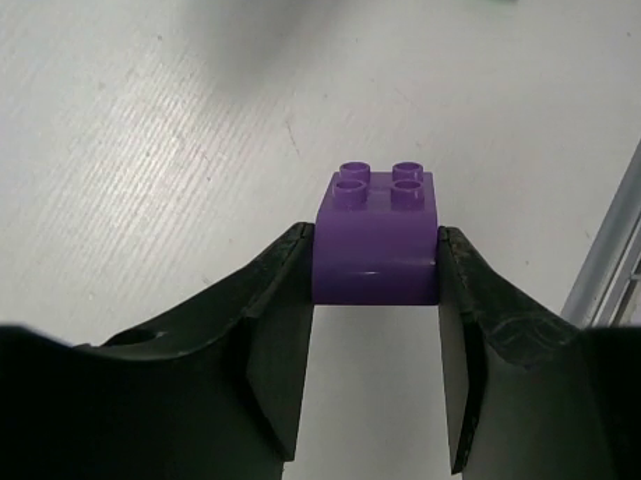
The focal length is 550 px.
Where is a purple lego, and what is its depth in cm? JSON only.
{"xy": [374, 226], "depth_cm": 13.7}
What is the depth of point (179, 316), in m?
0.086
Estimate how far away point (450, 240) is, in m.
0.130
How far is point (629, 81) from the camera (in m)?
0.372
